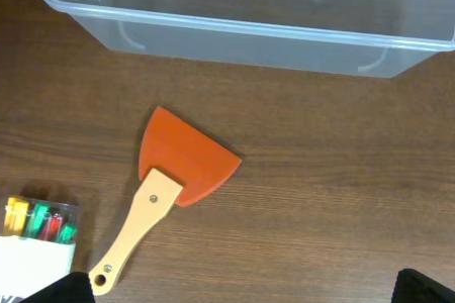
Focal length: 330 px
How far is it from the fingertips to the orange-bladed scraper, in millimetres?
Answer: Distance from the fingertips to the orange-bladed scraper: 228 millimeters.
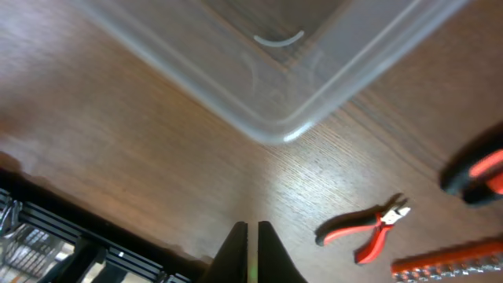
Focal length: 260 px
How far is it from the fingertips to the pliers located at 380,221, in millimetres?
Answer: Distance from the fingertips to the pliers located at 380,221: 234 millimeters.
